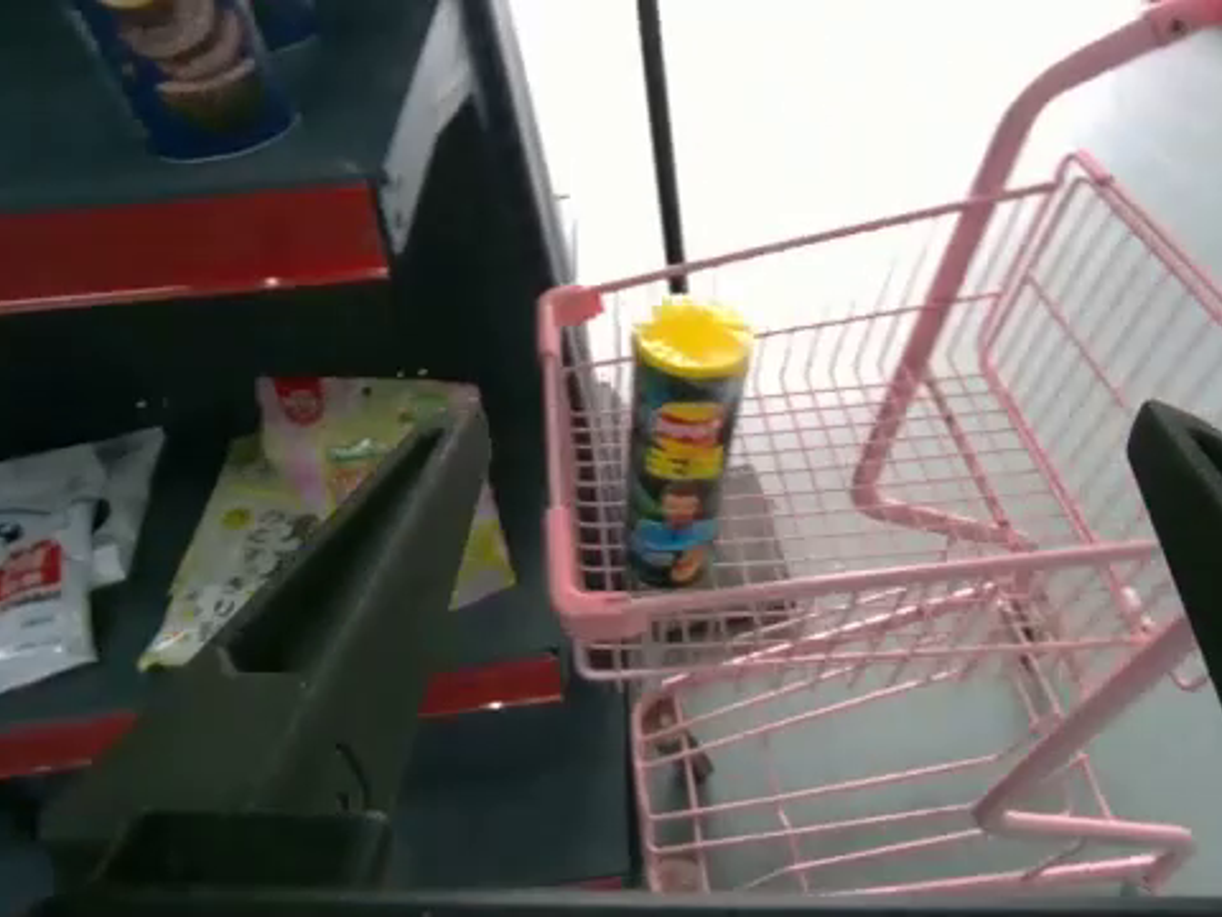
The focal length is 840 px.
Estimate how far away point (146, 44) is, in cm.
33.9
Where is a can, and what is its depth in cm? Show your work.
Location: (683, 439)
Edges: (630, 433), (730, 454)
Apparent size = sqrt((730 - 630)**2 + (454 - 433)**2) = 102 px
True size ~ 6.2 cm
Depth = focal length * true size / apparent size = 840 * 6.2 / 102 = 51.1 cm
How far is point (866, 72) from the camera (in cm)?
268.7
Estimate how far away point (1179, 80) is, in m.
2.75
